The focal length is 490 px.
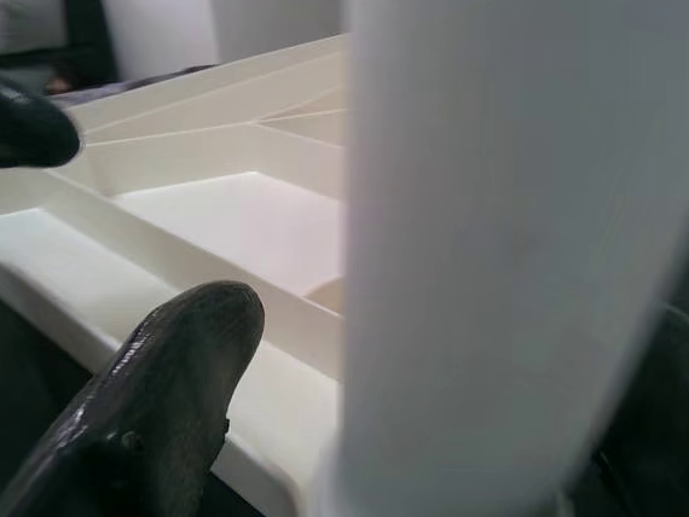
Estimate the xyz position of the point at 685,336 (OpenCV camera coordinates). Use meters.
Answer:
(0.047, 0.011, 0.067)

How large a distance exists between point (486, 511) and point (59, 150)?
0.138 meters

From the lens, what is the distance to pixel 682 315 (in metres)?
0.069

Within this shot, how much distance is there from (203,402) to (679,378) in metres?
0.066

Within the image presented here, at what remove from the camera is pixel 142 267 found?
21.8 cm

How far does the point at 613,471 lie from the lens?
0.067 m

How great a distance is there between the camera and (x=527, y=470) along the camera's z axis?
2.62 inches

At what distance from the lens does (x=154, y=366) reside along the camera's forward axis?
0.064 metres

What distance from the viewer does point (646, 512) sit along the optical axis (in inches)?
2.52

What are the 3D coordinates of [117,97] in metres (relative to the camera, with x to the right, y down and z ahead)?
(-0.151, -0.108, 0.327)

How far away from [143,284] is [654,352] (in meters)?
0.190

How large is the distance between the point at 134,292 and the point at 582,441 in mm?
182

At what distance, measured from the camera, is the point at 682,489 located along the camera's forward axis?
0.061 m

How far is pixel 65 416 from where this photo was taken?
6.5 cm

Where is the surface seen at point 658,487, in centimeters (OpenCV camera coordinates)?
(4.1, 3.0, 6.3)

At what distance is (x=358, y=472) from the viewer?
74 mm
